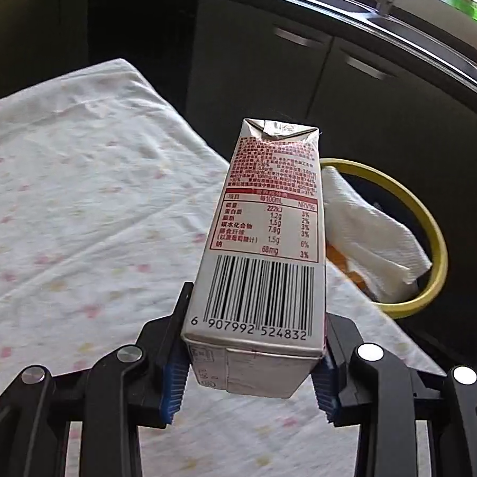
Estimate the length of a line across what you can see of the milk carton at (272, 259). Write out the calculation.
Real size ≈ 3.6 cm
Edges: (204, 251), (324, 266)
Size in pixels = sqrt((324 - 204)^2 + (266 - 251)^2) = 121 px
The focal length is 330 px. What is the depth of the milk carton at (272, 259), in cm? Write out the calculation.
Depth = focal length * real size / size in pixels = 330 * 3.6 / 121 = 9.8 cm
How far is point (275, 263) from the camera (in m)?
0.094
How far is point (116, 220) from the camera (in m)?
0.241
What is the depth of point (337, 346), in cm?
8.3
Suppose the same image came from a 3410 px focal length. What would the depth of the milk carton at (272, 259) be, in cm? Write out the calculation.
Depth = focal length * real size / size in pixels = 3410 * 3.6 / 121 = 101.5 cm
